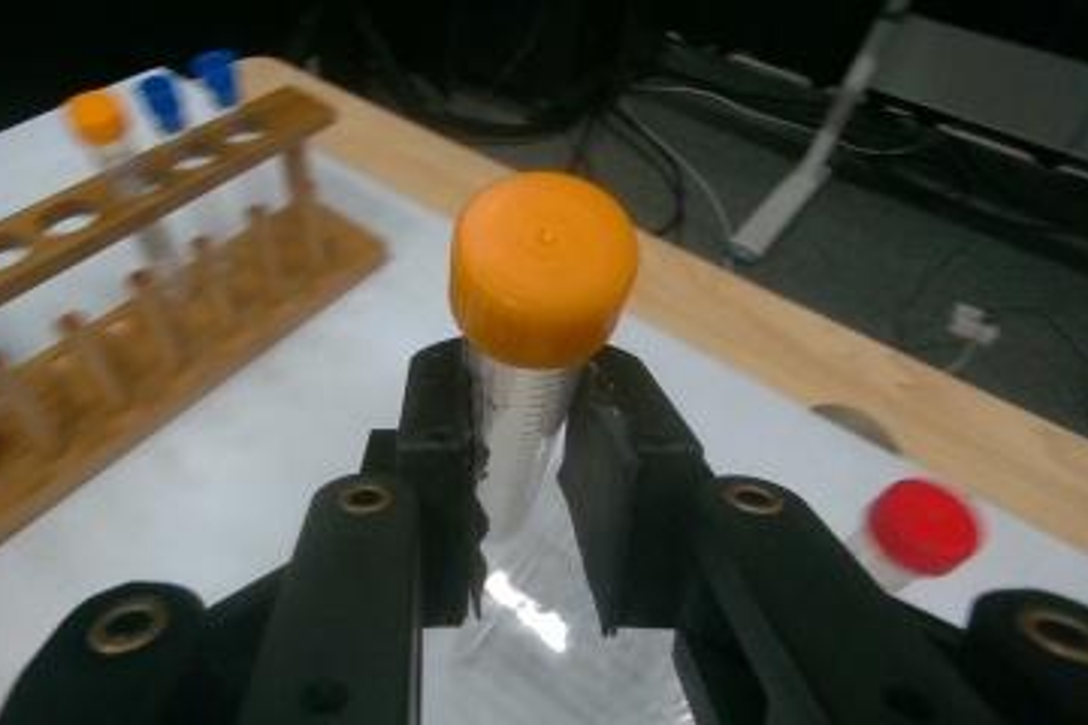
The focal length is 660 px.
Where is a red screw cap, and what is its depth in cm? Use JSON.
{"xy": [926, 527], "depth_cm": 14.8}
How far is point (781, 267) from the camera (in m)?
1.36
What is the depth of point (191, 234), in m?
0.40
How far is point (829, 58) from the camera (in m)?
1.79
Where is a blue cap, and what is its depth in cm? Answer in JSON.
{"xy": [213, 64], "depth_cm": 28.3}
